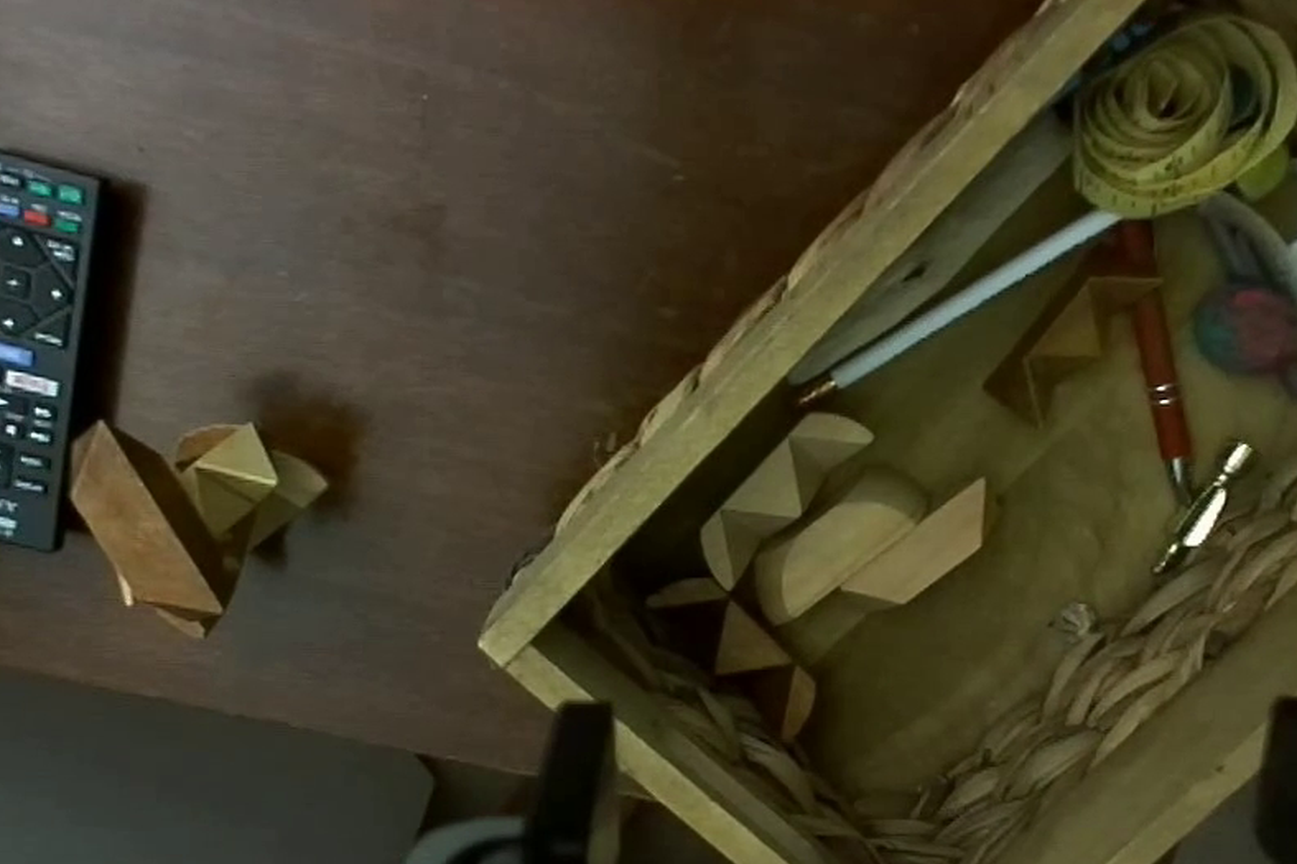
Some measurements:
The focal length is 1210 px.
Does a 10 cm opening suffice to grasp the coiled yellow tape at (1189, 117) across its width? Write 1 for yes and 0 for no.
1
Tell me the distance from the viewpoint to the white stick at (973, 297). Measure in cm. Round it. Tell me briefly.
Roughly 40 cm from the viewpoint.
How much distance separates the camera from the coiled yellow tape at (1189, 117)? Measure in cm. Round it. Tell me briefly.
Looks like 37 cm.
Compute the depth of the red pen at (1159, 372) in camera coordinates. Measure in cm. Round it. Tell me briefly.
Somewhere near 42 cm.
